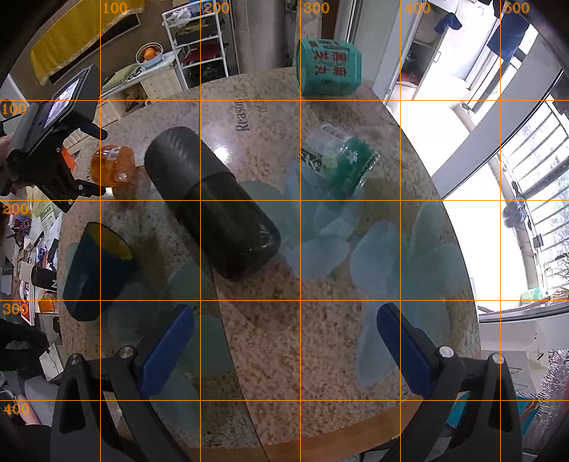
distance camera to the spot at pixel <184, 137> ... 19.4 cm
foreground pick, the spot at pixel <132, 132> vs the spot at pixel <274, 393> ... The spot at pixel <274, 393>
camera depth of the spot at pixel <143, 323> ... 20.8 cm
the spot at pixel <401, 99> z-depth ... 138.0 cm
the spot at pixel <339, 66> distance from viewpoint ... 24.1 cm
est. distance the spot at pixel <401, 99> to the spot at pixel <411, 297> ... 192.8 cm
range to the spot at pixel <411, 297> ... 22.1 cm
